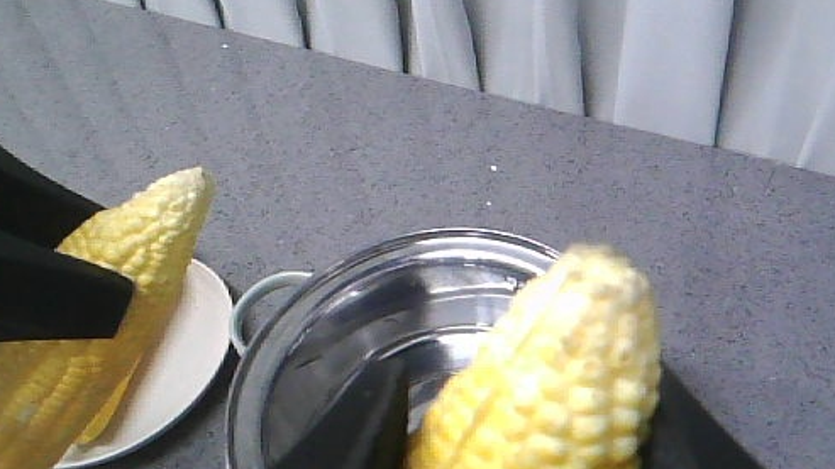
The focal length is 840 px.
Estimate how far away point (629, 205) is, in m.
0.71
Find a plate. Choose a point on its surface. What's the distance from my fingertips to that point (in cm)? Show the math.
Where the fingertips would meet: at (518, 420), depth ≈ 12.0 cm
Plate: at (173, 378), depth ≈ 61.7 cm
Ahead = object depth - fingertip depth = 61.7 - 12.0 = 49.7 cm
Right of the fingertips ≈ -25.1 cm
Down from the fingertips ≈ 9.3 cm
Total distance = √(ahead² + right² + down²) = √(49.7² + (-25.1)² + 9.3²) = 56.4 cm
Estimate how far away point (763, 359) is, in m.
0.60
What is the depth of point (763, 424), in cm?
56.3
